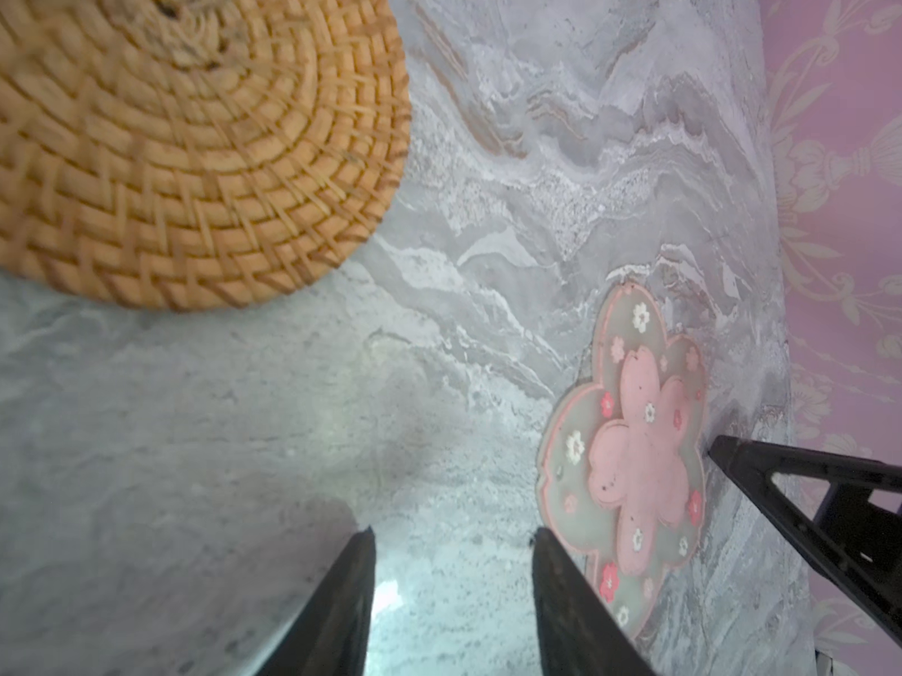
Prompt: From the wrist cam's point of view, where is the rattan coaster near (163, 153) relative to the gripper's aim, horizontally and vertically?
Response: Correction is 5.5 centimeters to the left and 8.4 centimeters up.

Prompt: The distance from the gripper fingertips to the pink flower coaster near (622, 501) is what?
Response: approx 11.7 centimeters

